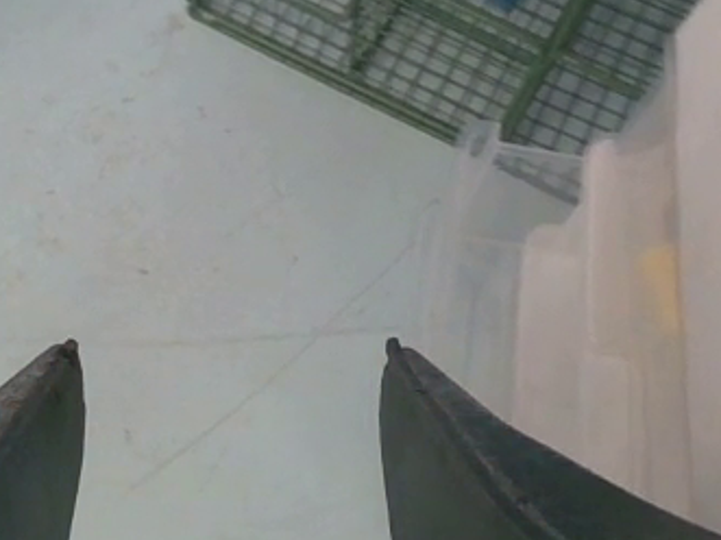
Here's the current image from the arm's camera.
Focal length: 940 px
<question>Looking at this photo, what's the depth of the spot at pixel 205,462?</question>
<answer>391 mm from the camera.</answer>
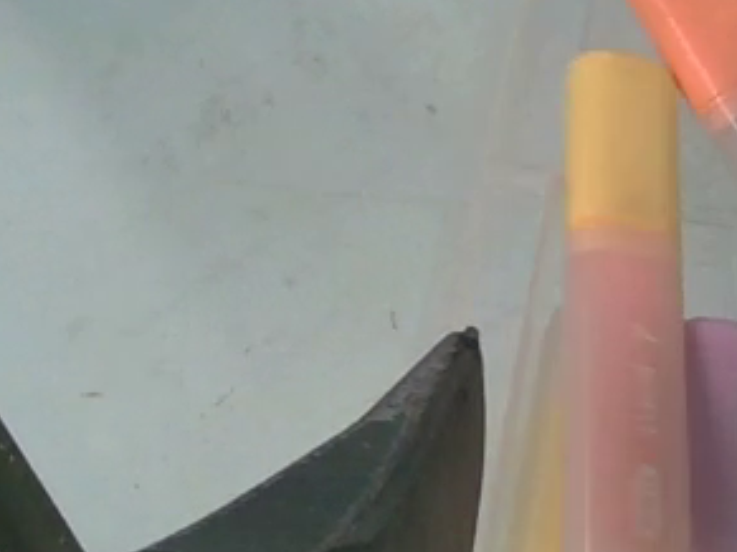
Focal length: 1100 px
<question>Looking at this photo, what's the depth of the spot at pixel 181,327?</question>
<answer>375 mm from the camera.</answer>
